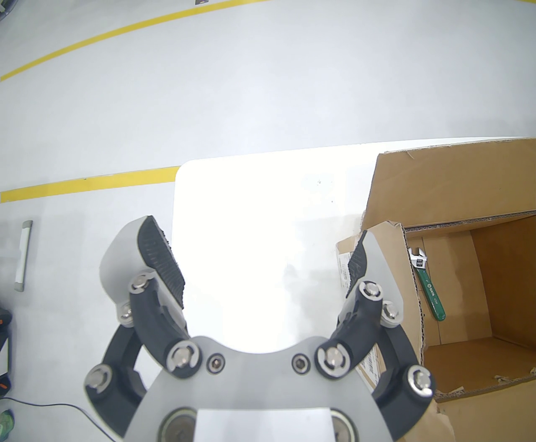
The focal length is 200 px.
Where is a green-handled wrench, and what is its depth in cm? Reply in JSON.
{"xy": [429, 288], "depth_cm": 38.9}
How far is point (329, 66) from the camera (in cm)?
126.7
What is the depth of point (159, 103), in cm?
136.8
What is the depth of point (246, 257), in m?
0.462
